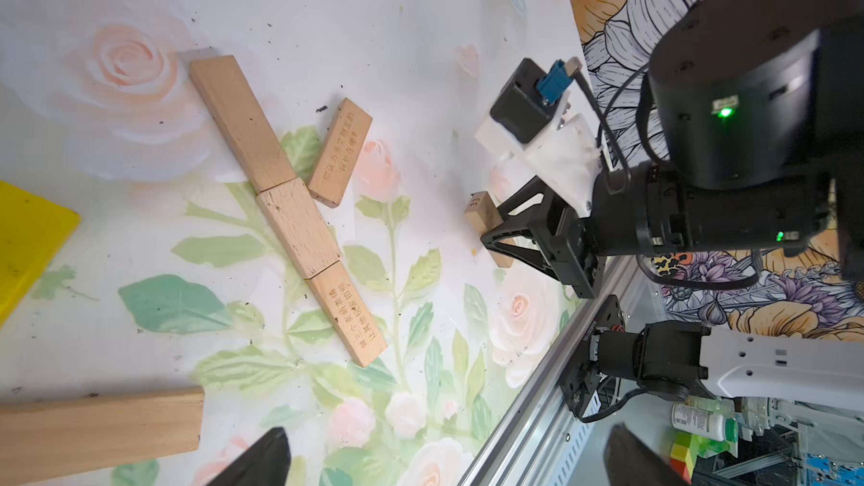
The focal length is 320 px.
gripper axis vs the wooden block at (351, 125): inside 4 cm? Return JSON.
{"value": false}
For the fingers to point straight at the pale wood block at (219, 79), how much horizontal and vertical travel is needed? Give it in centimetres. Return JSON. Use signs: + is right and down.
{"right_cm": -13.8, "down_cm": -9.3}
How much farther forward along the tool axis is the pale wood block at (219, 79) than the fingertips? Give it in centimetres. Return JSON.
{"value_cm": 15.6}
